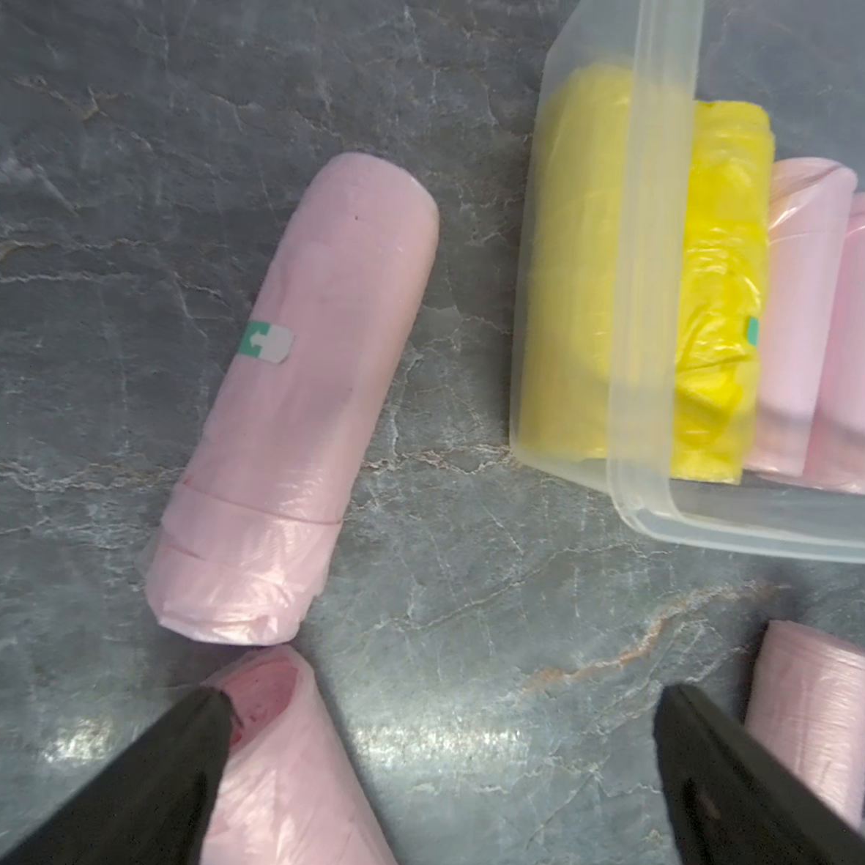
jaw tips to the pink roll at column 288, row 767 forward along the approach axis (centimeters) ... 2.7
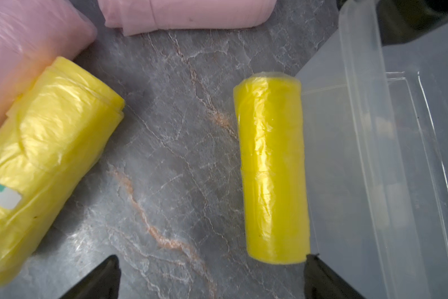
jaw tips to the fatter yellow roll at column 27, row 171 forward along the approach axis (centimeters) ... 3.2
